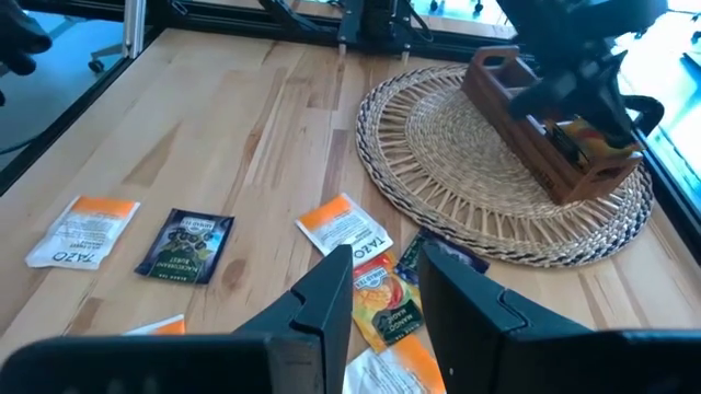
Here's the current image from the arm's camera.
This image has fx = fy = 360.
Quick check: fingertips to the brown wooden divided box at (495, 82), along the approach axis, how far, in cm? Roughly 40.1 cm.
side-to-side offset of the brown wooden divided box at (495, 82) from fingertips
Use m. Right: 0.174 m.
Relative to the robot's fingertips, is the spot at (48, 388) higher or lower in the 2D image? Lower.
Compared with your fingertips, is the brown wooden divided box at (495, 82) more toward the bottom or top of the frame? Top.
